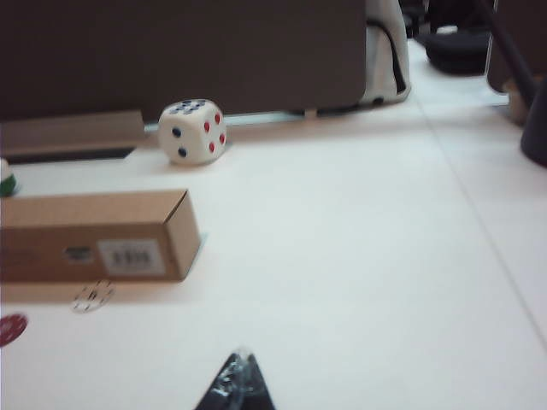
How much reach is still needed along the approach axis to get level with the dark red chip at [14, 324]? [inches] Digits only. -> 6.9
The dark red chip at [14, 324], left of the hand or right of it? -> left
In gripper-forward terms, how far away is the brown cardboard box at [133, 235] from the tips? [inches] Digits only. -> 8.8
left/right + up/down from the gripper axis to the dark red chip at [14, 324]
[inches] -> left 9.2, down 7.7
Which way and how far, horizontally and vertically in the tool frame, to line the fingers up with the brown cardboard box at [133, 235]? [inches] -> left 5.0, down 5.1
